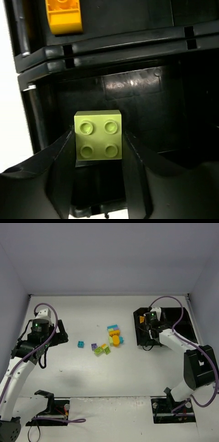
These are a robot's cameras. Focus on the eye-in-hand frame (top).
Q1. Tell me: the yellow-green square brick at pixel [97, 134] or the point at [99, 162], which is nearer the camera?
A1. the yellow-green square brick at pixel [97, 134]

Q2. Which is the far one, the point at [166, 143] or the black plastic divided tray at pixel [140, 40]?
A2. the point at [166, 143]

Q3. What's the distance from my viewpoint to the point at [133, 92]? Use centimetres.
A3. 22.1 centimetres

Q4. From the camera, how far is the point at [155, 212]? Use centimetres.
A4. 6.2 centimetres

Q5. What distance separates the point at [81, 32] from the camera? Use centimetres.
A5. 20.8 centimetres

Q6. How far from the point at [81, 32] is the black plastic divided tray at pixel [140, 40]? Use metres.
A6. 0.091 metres

